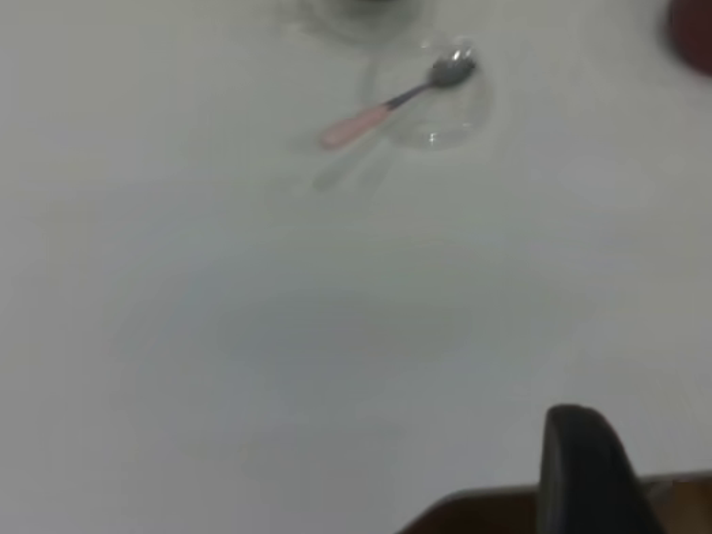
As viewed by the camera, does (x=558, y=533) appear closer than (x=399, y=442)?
Yes

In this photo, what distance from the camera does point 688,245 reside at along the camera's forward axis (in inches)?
20.68

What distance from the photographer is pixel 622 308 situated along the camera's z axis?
507mm

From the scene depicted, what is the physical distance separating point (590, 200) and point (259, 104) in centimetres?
22.9

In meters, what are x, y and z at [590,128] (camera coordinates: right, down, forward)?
(0.158, -0.094, 0.563)

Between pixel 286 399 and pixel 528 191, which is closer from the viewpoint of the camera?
pixel 286 399

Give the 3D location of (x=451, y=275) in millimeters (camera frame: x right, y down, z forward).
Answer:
(59, 5, 514)

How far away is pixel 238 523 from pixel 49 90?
31.7 cm

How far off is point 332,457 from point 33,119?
0.30m

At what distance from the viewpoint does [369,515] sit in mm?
451

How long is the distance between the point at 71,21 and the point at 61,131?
93mm

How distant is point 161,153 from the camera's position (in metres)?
0.55

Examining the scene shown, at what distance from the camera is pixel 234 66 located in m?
0.58

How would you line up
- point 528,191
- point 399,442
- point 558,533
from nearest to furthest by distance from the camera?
1. point 558,533
2. point 399,442
3. point 528,191

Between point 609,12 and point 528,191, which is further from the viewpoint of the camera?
point 609,12

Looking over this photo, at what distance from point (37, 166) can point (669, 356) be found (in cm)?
40.9

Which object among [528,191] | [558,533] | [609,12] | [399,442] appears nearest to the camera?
[558,533]

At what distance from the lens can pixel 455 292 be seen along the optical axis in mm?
510

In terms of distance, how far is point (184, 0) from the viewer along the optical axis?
0.61m

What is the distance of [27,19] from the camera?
59.6cm

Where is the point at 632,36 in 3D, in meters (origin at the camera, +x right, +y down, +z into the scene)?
(0.198, -0.165, 0.598)

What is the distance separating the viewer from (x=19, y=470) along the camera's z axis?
45.9cm

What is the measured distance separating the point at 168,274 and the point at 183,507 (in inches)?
5.51
